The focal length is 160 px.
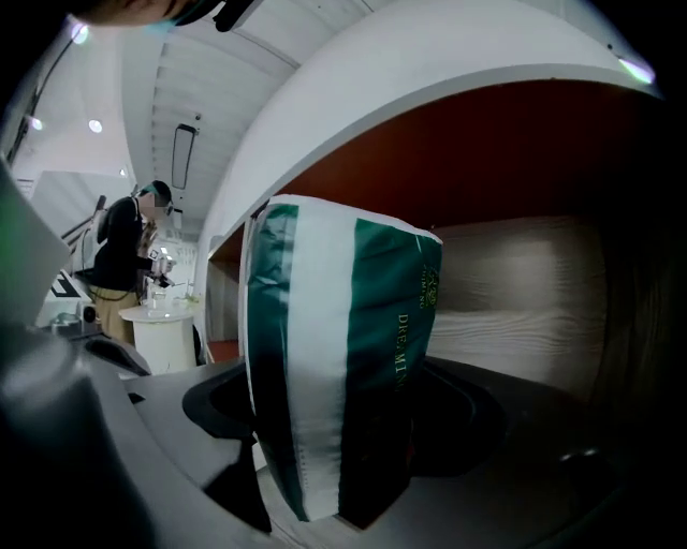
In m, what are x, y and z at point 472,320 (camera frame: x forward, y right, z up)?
(0.125, 0.121, -0.044)

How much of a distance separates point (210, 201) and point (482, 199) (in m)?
3.623

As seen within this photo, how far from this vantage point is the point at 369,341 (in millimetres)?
67

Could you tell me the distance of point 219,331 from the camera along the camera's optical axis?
1.086 feet

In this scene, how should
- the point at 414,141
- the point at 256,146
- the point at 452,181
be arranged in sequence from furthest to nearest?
the point at 256,146
the point at 452,181
the point at 414,141

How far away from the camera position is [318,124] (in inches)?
12.85

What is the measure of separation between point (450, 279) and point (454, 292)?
0.52 inches

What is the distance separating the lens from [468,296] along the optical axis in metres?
0.130

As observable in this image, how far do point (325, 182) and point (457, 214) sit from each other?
0.114 metres

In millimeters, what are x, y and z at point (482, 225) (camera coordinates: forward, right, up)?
(124, 133, 46)

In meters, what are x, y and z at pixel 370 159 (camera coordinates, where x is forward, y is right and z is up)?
(0.070, 0.013, 0.056)

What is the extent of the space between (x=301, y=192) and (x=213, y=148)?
2478 mm

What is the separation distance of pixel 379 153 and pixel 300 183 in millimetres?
50

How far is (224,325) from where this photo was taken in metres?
0.343

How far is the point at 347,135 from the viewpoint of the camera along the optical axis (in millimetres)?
60

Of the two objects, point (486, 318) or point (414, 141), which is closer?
point (414, 141)

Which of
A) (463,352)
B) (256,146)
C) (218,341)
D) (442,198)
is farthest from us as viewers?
(256,146)

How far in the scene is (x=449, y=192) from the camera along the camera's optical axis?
0.091 meters

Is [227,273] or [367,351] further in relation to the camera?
[227,273]

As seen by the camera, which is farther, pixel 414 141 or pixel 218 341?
pixel 218 341

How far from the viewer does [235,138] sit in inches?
51.14

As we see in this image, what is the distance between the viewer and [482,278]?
12.3 centimetres

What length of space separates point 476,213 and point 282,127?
753 millimetres
